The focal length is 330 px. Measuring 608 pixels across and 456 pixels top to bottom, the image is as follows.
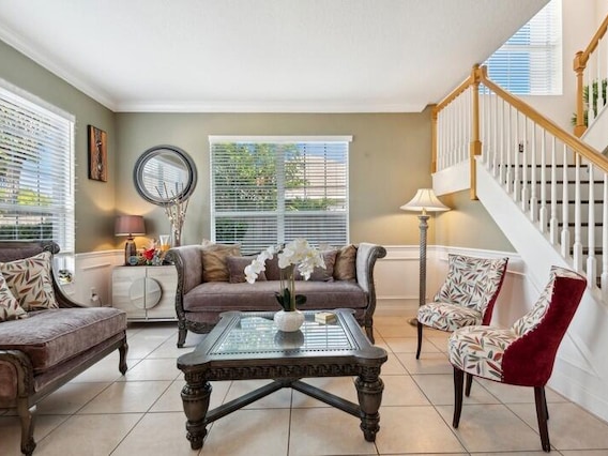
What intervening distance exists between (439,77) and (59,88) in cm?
376

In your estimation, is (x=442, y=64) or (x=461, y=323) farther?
(x=442, y=64)

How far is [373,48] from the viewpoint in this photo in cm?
279

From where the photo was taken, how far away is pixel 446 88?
3626 millimetres

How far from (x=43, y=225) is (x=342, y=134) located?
3.25 m

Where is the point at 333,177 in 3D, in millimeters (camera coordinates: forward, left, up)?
(4109, -373, 639)

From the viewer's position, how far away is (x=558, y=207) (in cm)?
271

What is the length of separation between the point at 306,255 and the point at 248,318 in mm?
723

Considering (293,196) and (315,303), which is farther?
(293,196)

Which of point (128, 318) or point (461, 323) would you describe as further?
point (128, 318)

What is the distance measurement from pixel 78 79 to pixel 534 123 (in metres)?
4.18

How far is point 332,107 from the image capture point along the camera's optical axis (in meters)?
4.05

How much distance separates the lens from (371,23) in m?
2.46

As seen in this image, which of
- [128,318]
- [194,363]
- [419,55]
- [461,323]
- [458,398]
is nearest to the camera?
[194,363]

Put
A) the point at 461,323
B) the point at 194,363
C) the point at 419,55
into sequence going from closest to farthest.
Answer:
the point at 194,363
the point at 461,323
the point at 419,55

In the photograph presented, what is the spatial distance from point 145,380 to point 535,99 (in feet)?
17.6

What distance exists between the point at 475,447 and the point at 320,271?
2011 mm

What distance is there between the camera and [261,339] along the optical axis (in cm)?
183

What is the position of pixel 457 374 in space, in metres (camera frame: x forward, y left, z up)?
(1.80, -0.85, -0.80)

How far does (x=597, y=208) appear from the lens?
266cm

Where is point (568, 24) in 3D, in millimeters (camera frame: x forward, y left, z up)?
(4411, -3603, 2771)

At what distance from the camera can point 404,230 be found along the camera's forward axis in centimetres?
409

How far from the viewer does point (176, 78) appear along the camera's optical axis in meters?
3.37
